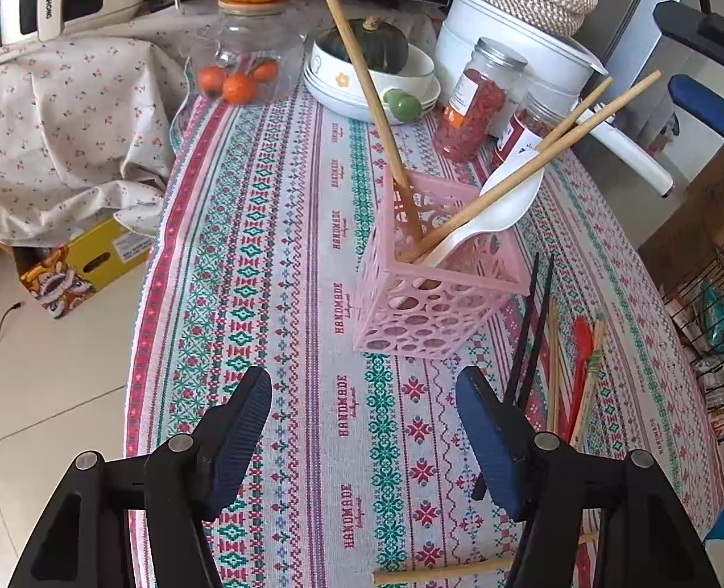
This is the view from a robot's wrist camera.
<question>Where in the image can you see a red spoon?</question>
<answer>(581, 355)</answer>
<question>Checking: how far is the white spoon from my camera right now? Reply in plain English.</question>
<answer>By my estimate, the white spoon is 18.1cm from the camera.</answer>
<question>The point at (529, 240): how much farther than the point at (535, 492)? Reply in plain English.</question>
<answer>How much farther the point at (529, 240) is than the point at (535, 492) from the camera: 28.8cm.</answer>
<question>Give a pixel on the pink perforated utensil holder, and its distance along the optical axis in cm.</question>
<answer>(433, 292), 17.5cm</answer>
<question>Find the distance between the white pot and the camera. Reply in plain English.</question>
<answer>The distance between the lens and the white pot is 30.3cm.</answer>
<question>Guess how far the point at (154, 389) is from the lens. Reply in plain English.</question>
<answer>The image puts the point at (154, 389) at a depth of 19.0cm.</answer>
